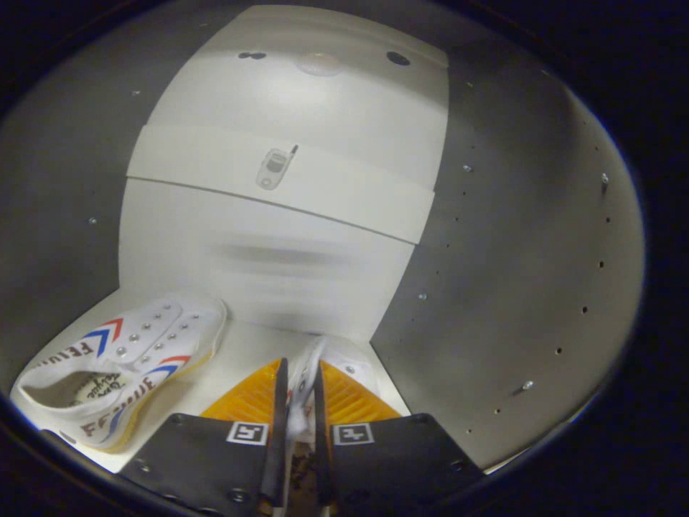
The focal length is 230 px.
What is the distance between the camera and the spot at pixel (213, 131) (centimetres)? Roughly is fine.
18

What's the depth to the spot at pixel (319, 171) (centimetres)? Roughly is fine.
23

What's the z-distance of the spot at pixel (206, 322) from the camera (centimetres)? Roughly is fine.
17

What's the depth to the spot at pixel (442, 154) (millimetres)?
247

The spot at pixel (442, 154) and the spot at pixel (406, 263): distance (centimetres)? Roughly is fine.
16

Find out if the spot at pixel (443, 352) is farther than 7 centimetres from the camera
Yes.

